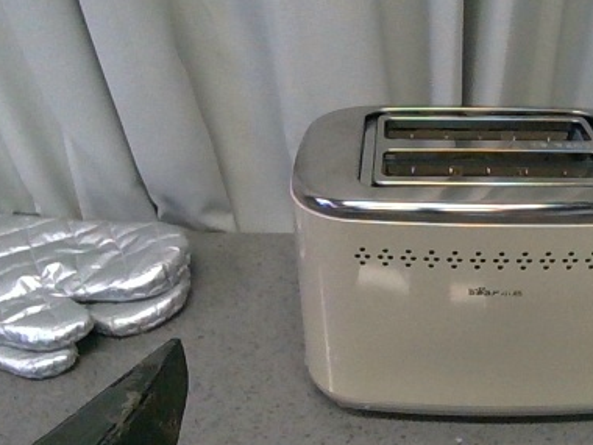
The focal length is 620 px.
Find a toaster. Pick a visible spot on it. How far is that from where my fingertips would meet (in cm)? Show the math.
Where the fingertips would meet: at (428, 356), depth ≈ 10.0 cm
Toaster: at (492, 252), depth ≈ 35.2 cm
Ahead = object depth − fingertip depth = 35.2 − 10.0 = 25.2 cm
Right of the fingertips ≈ 5.6 cm
Down from the fingertips ≈ -0.2 cm
Total distance = √(ahead² + right² + down²) = √(25.2² + 5.6² + (-0.2)²) = 25.8 cm
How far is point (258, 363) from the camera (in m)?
0.488
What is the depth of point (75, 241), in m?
0.575
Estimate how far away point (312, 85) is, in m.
0.560
